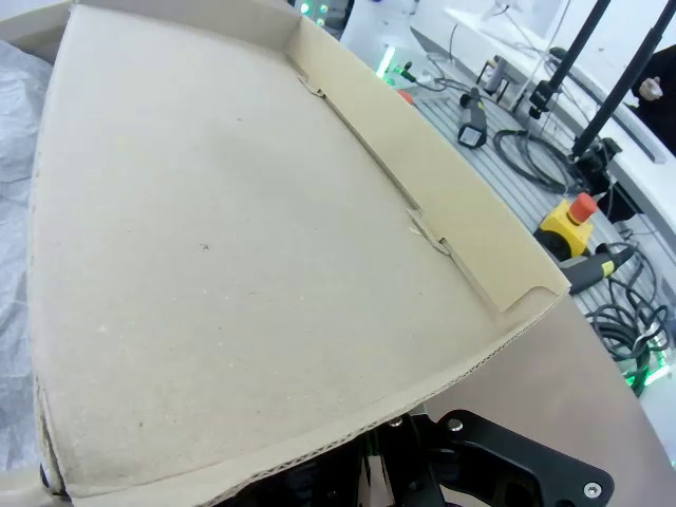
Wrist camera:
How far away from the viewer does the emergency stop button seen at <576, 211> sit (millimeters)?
~506 mm
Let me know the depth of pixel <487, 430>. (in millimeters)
~91 mm
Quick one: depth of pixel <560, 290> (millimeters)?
~210 mm
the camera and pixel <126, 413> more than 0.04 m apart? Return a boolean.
true
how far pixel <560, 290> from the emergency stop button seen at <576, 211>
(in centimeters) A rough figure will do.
~38 cm
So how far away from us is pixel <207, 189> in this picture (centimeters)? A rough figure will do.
~16 cm
